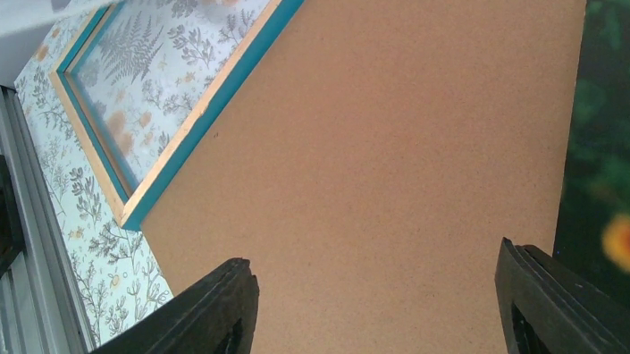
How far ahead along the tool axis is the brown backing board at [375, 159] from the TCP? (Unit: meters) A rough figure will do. 0.15 m
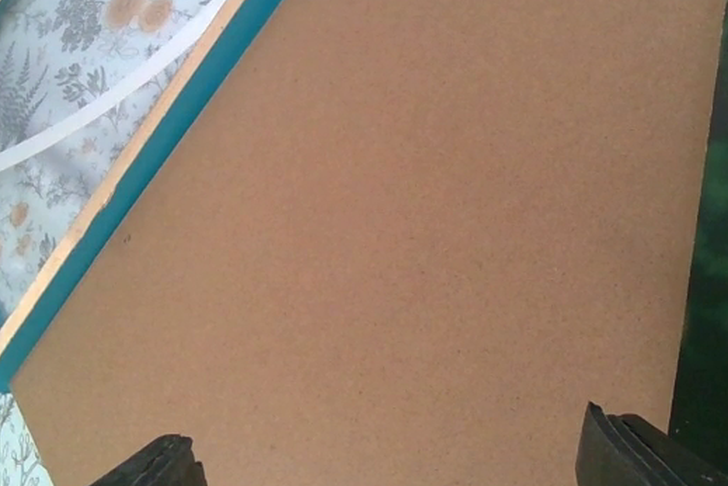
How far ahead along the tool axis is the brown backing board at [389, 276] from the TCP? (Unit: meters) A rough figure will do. 0.14 m
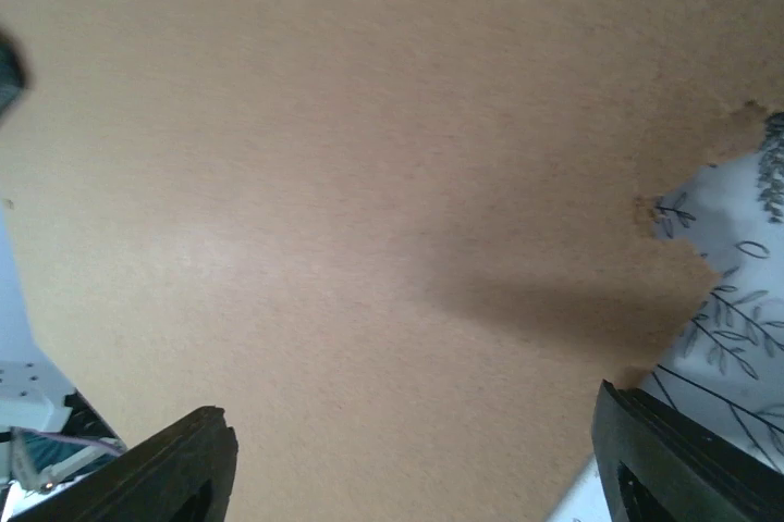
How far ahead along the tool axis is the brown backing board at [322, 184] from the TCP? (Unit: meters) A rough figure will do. 0.07 m
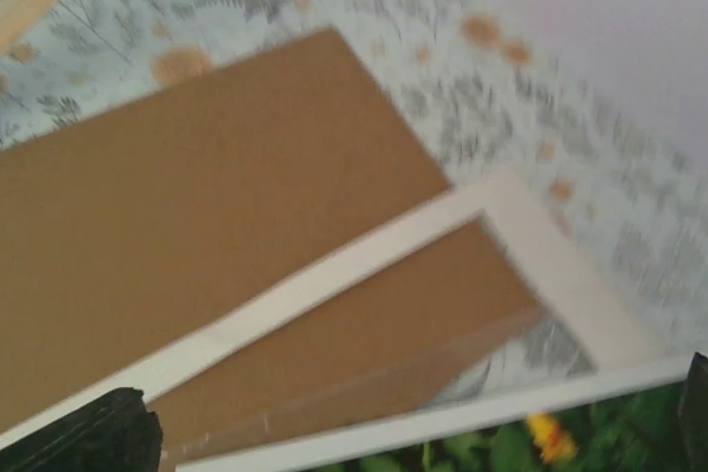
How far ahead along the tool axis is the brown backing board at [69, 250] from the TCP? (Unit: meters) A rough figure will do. 0.24 m
